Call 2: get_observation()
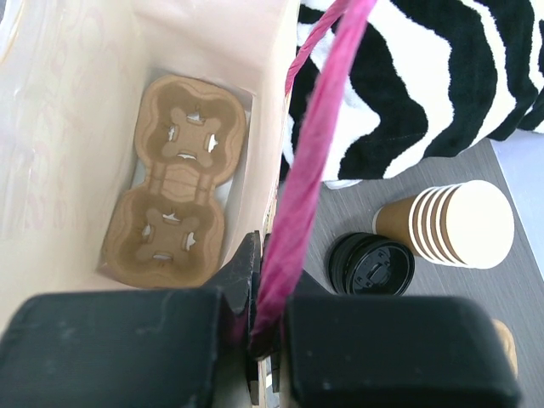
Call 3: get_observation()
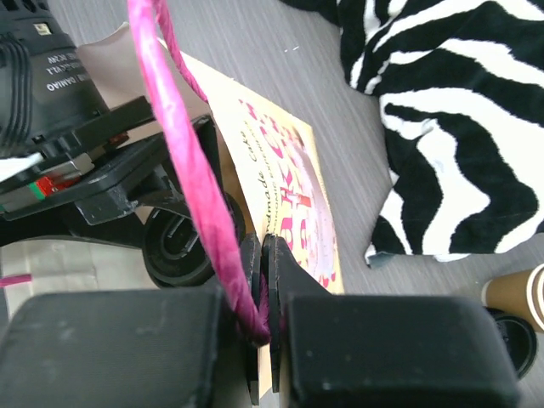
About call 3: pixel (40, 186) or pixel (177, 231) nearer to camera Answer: pixel (40, 186)
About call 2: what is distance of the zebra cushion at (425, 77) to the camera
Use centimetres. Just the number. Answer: 32.1
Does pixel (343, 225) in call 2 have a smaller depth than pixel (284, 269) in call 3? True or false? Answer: False.
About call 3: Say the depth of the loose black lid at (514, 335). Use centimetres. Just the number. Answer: 3.3
